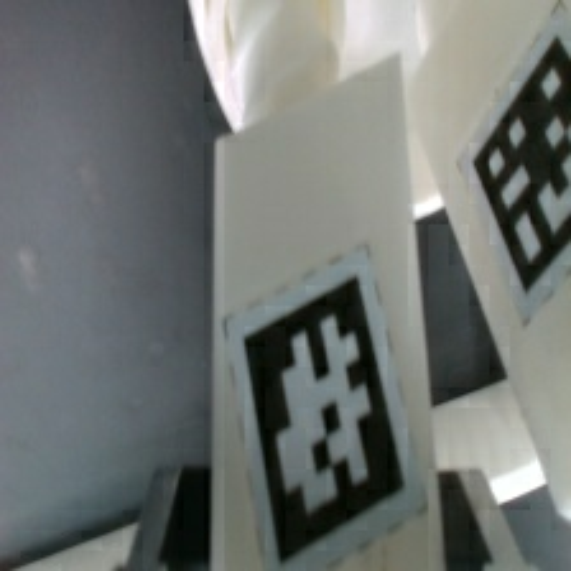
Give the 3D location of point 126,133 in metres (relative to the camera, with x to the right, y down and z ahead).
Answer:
(-0.057, -0.029, 0.142)

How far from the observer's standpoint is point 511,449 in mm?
207

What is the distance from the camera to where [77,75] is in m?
0.132

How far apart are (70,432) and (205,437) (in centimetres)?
6.9

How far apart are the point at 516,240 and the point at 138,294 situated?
146 millimetres

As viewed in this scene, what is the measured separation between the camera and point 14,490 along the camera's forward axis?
23.0cm

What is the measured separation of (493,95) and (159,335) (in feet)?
0.486

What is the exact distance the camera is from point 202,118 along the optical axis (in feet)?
0.466

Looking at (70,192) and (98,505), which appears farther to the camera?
(98,505)

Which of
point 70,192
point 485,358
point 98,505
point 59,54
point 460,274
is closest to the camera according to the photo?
point 59,54

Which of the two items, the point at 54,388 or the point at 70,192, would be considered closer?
the point at 70,192

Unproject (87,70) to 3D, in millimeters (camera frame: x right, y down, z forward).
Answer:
(-66, -39, 131)

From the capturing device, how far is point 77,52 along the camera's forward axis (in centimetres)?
12.9

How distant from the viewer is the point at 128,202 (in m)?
0.154

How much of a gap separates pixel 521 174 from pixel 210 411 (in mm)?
169

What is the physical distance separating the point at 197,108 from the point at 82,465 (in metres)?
0.150

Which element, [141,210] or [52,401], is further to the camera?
[52,401]

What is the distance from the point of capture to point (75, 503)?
24.2cm

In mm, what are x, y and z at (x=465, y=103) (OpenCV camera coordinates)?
(41, -24, 95)

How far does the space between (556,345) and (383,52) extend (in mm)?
80

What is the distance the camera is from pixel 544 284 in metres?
0.073

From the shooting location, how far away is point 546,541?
12.74 inches

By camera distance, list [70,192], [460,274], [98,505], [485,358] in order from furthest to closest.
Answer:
[98,505] > [485,358] > [460,274] > [70,192]
